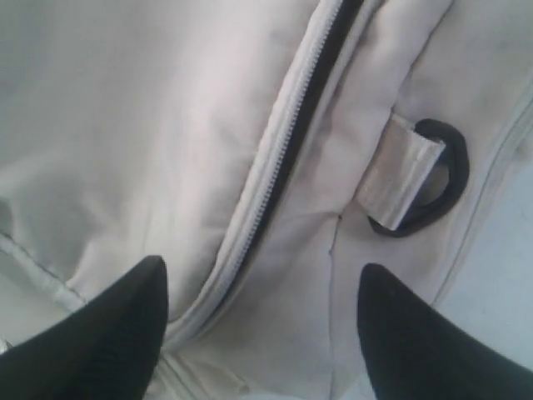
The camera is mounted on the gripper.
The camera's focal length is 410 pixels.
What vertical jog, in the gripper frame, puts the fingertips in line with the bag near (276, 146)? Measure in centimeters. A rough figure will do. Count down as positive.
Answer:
-4
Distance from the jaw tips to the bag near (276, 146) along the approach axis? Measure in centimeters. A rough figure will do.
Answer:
3
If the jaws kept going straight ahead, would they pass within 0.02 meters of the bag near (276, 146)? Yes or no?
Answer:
no
